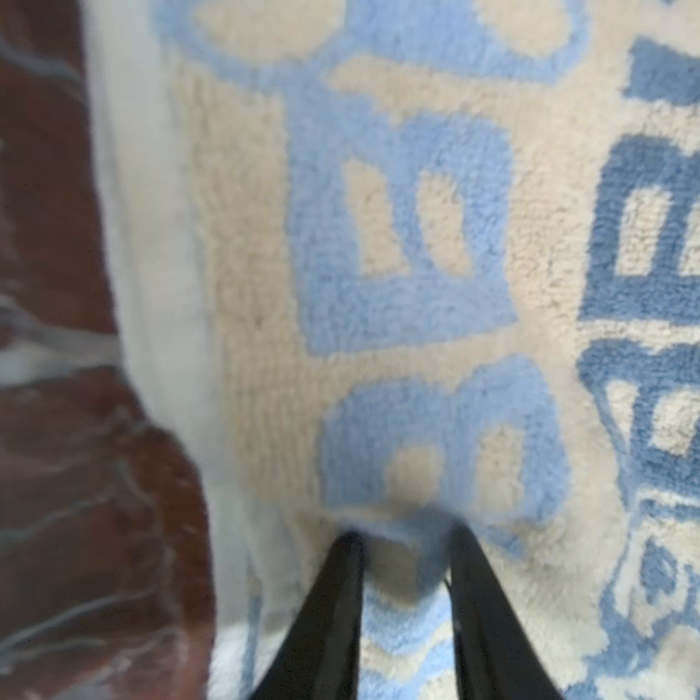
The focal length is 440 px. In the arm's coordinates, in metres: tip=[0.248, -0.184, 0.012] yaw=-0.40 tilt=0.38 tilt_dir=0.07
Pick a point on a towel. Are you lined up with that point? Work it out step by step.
Towel: pixel (549, 196)
Going straight down, the gripper lands at: (400, 560)
Offset right in the picture ≈ 0.026 m
Offset up in the picture ≈ 0.071 m
Picture right, in the arm's axes = (cos(yaw), sin(yaw)) = (cos(-0.40), sin(-0.40)) = (0.921, -0.389)
Picture up, in the arm's axes = (-sin(yaw), cos(yaw)) = (0.389, 0.921)
Move = offset right × picture right + offset up × picture up = 0.026 × (0.921, -0.389) + 0.071 × (0.389, 0.921) = (0.052, 0.055) m
Goal = tip + move = (0.248, -0.184) + (0.052, 0.055) = (0.300, -0.129) m
Distance to move = √(0.052² + 0.055²) = 0.076 m
Lined up (within 0.02 m)? 0.076 ≥ 0.02, so no
